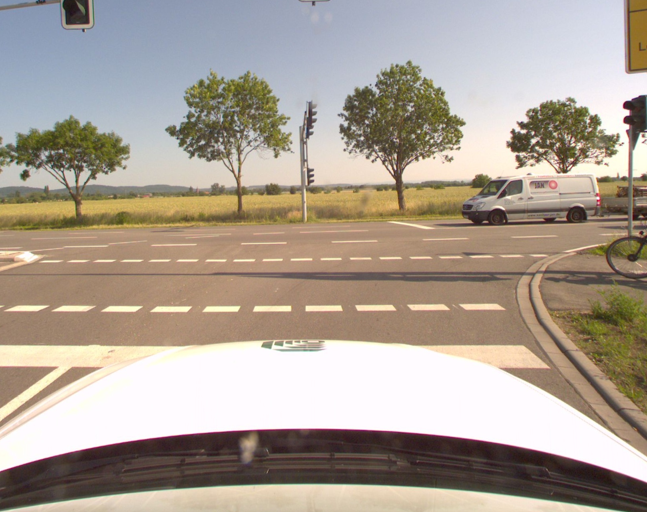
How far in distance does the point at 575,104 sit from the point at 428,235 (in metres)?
27.7

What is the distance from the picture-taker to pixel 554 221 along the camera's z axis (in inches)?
784

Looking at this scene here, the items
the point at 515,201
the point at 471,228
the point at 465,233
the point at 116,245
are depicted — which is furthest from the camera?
the point at 515,201

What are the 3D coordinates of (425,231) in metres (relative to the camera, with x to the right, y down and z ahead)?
(4.08, -1.06, 16.31)

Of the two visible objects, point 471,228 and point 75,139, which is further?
point 75,139

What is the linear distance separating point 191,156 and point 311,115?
61.9 feet

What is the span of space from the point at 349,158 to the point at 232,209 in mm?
13681

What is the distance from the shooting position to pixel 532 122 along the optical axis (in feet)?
113

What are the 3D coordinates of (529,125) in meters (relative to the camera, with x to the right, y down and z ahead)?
(18.11, -11.46, 34.91)

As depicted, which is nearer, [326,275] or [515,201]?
[326,275]

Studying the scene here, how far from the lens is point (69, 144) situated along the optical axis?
28548 mm

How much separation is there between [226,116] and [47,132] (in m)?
15.0

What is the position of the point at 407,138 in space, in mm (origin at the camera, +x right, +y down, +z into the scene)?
(6810, -9545, 31654)

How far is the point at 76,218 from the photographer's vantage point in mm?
31391

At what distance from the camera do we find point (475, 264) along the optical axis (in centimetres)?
857

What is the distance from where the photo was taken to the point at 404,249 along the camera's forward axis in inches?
427

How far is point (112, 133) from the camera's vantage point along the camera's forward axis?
33098mm

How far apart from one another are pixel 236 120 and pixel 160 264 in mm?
28791

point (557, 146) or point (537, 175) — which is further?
point (557, 146)

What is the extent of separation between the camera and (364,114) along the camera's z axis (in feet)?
102

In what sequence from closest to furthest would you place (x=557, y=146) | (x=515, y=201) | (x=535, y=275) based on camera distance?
1. (x=535, y=275)
2. (x=515, y=201)
3. (x=557, y=146)

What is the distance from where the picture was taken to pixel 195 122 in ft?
107

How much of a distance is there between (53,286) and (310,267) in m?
4.79
